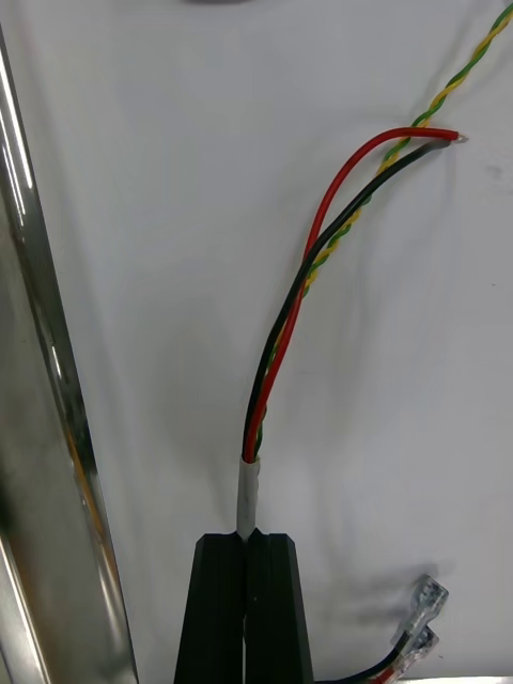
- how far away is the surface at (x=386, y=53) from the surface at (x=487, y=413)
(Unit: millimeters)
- 95 millimeters
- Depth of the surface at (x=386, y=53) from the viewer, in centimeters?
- 9.6 centimeters
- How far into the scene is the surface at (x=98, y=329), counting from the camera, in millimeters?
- 116 millimeters
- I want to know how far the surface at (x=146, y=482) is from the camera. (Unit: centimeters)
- 12.7 centimeters
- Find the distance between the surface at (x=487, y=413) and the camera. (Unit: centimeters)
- 11.6 centimeters
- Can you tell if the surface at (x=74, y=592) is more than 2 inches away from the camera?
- Yes
